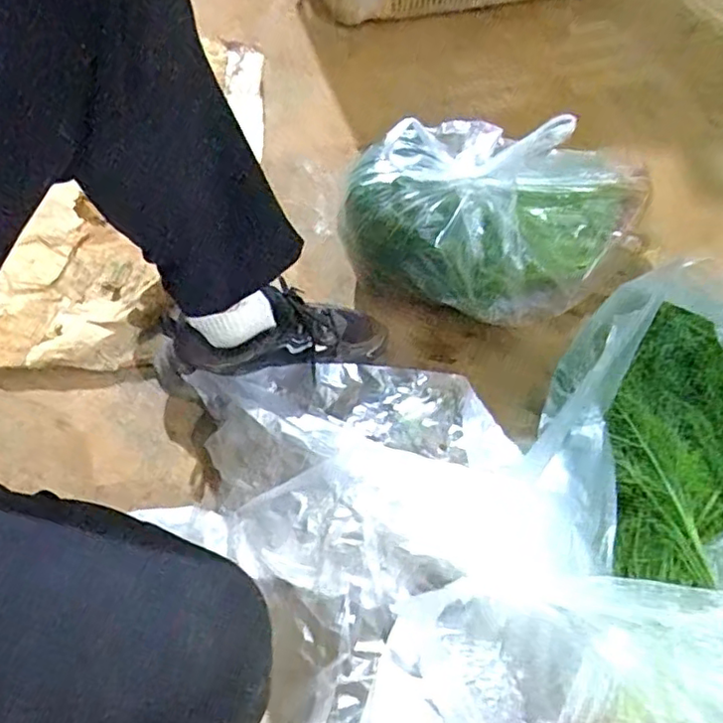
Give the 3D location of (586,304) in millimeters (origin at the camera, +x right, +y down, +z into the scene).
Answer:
(271, -69, 749)

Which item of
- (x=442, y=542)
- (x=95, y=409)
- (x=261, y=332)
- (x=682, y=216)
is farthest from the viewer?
(x=682, y=216)

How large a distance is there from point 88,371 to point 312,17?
790 mm

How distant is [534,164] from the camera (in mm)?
671

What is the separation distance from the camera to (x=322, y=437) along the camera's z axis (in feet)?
1.984

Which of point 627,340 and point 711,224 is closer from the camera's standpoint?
point 627,340

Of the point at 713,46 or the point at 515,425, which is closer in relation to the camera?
the point at 515,425

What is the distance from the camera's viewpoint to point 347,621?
53.3 cm

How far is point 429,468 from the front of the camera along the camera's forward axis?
54.7 centimetres

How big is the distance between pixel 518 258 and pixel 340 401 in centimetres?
25.0

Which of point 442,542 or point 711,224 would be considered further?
point 711,224

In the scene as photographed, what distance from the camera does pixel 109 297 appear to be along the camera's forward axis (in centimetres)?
74.5

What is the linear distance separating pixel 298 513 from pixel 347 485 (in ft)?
0.170

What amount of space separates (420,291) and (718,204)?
525 millimetres

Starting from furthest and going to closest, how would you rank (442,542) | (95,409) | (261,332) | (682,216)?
1. (682,216)
2. (95,409)
3. (261,332)
4. (442,542)

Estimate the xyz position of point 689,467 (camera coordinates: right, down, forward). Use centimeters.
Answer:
(27.8, 9.0, 52.6)

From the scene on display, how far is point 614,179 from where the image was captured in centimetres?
70.6

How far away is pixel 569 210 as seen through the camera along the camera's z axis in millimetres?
717

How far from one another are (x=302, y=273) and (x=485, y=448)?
35.7 cm

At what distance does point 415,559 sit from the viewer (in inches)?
20.98

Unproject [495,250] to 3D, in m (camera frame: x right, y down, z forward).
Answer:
(0.142, -0.118, 0.660)

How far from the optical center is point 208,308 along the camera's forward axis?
1.854ft

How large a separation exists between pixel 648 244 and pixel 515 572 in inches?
18.68
